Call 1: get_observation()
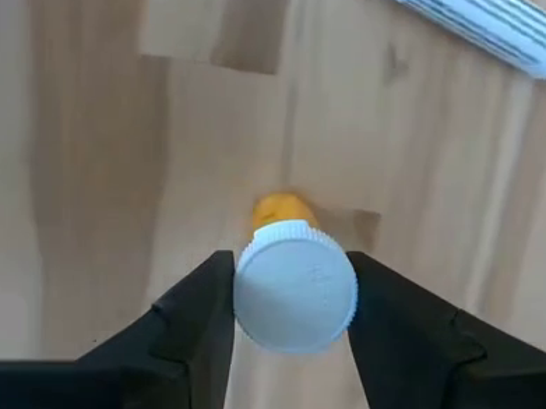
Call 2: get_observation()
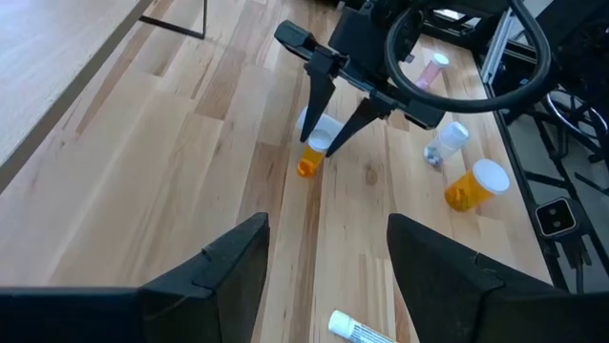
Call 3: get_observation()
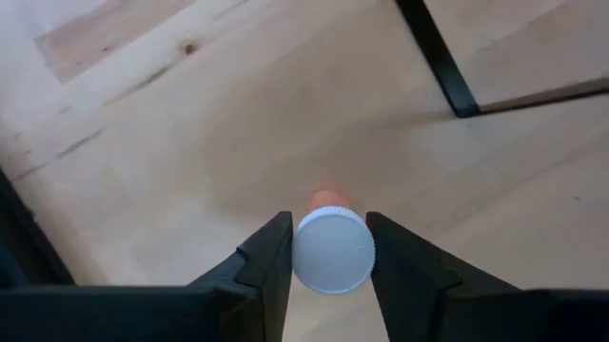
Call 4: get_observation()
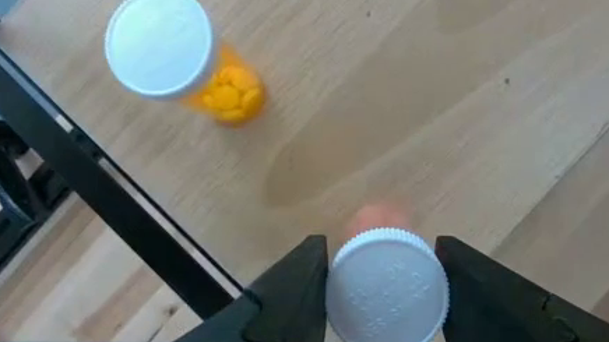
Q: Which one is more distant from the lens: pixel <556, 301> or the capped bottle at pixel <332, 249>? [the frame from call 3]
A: Farther: the capped bottle at pixel <332, 249>
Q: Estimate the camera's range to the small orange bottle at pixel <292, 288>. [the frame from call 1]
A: Approximately 88 mm.
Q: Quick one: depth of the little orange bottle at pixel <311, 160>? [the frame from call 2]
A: I'd say 348 mm.
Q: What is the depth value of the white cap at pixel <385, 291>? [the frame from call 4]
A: It's 90 mm away.
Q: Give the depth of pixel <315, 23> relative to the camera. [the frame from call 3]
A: Somewhere near 146 mm.
